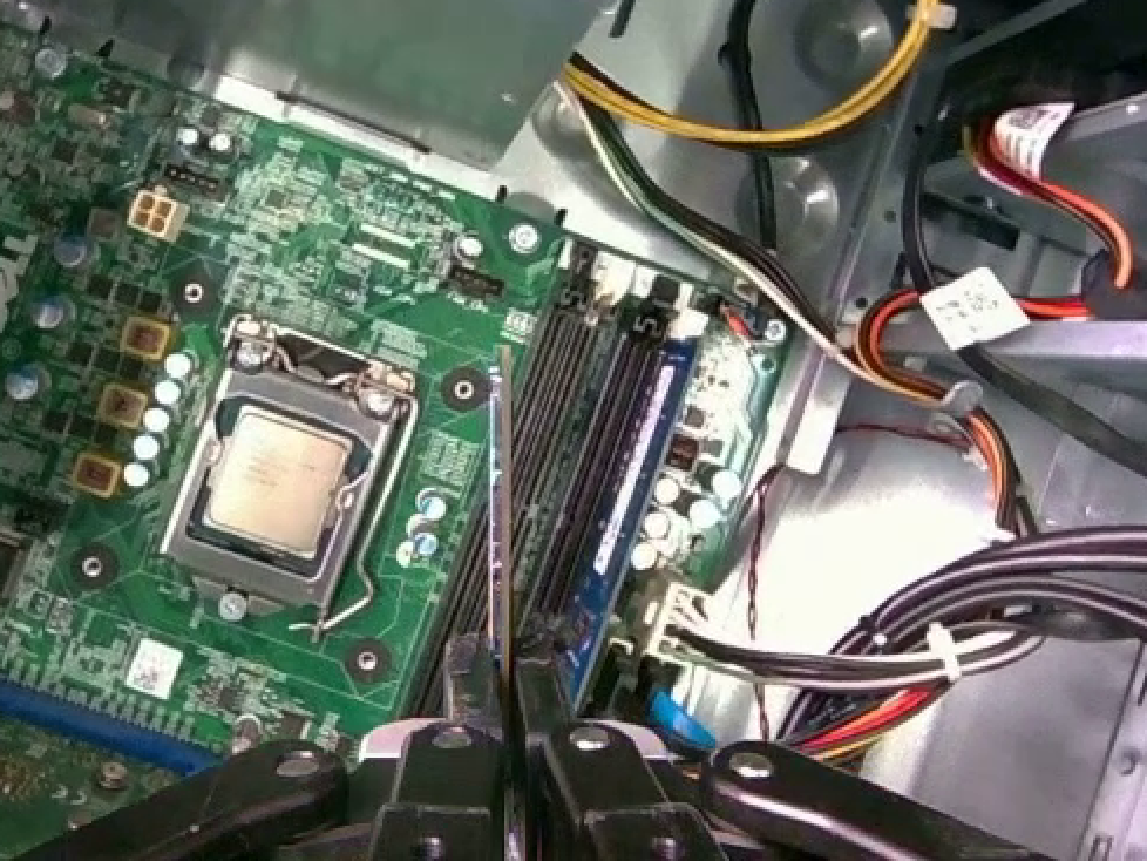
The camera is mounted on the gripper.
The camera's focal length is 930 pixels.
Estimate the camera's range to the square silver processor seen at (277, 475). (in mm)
237
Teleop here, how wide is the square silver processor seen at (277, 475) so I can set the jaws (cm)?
3.1
